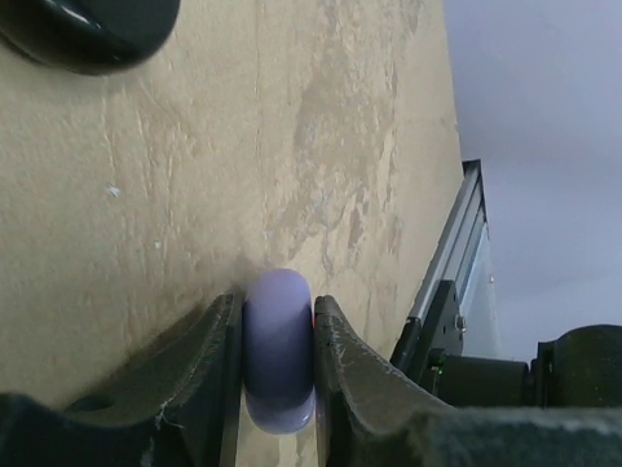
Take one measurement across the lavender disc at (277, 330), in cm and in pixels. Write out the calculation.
True size ≈ 4.5 cm
Endpoints: (276, 271), (279, 434)
Size in pixels = √((279 - 276)² + (434 - 271)²) = 163 px
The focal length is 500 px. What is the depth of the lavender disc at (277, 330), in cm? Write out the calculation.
Depth = focal length × true size / size in pixels = 500 × 4.5 / 163 = 13.8 cm
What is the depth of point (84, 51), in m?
0.099
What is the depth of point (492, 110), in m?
0.500
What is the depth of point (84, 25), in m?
0.095
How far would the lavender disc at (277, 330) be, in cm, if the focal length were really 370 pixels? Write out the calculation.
Depth = focal length × true size / size in pixels = 370 × 4.5 / 163 = 10.2 cm
